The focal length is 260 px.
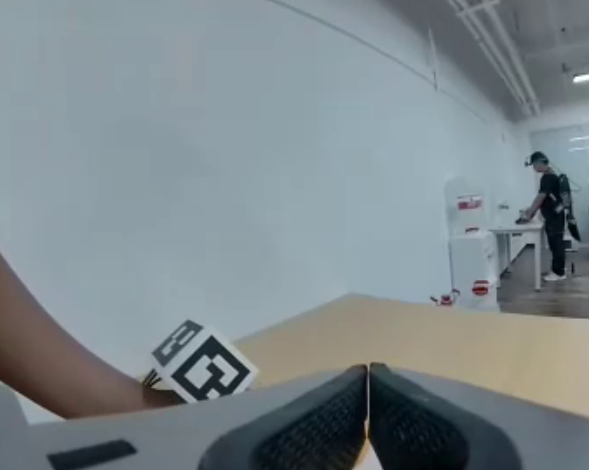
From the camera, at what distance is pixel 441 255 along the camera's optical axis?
1.688 meters

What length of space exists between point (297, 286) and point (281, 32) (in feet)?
3.490

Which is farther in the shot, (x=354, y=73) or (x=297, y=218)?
(x=354, y=73)

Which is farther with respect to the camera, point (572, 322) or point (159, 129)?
point (159, 129)

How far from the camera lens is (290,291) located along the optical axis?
1.009m

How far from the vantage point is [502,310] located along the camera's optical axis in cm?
186.2

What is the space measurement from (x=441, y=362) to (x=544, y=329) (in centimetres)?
31.5

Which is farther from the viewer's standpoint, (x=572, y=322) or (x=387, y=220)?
(x=387, y=220)

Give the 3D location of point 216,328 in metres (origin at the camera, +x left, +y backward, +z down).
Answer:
(0.260, -0.856, 0.298)

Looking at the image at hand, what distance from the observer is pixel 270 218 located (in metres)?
0.975

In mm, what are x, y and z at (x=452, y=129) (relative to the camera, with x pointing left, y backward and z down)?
(-1292, -1863, -923)

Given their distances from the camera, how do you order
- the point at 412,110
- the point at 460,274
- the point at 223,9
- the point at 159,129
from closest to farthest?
the point at 159,129 → the point at 223,9 → the point at 412,110 → the point at 460,274

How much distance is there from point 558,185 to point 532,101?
183.9cm

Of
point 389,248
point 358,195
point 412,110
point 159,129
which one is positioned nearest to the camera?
point 159,129

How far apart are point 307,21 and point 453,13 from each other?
2204 mm

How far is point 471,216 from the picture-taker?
161.6cm

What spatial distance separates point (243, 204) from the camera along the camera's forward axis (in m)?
0.919

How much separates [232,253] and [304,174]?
0.416 metres

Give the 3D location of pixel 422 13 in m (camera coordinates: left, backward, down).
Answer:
(-0.982, -1.701, -1.979)

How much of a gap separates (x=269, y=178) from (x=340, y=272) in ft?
1.670

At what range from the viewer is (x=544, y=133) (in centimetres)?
295.9

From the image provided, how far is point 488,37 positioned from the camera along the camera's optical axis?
1.625m

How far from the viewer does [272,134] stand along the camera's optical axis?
3.221 ft
